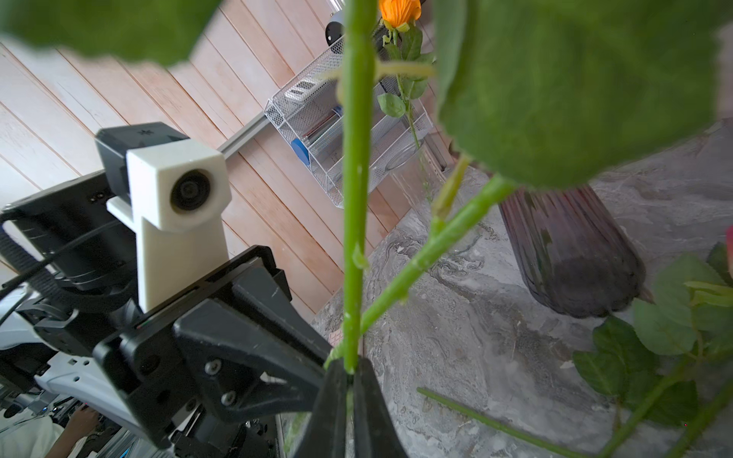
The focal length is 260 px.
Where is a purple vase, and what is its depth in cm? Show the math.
Position in the image: (581, 266)
Endpoints: (523, 278), (614, 222)
Size in pixels = sqrt((614 - 523)^2 + (278 - 222)^2) = 107 px
Physical size: about 10.4 cm
Depth = focal length * physical size / size in pixels = 260 * 10.4 / 107 = 25.3 cm
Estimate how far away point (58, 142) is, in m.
0.547
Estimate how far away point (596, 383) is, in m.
0.225
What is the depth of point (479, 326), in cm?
34.8
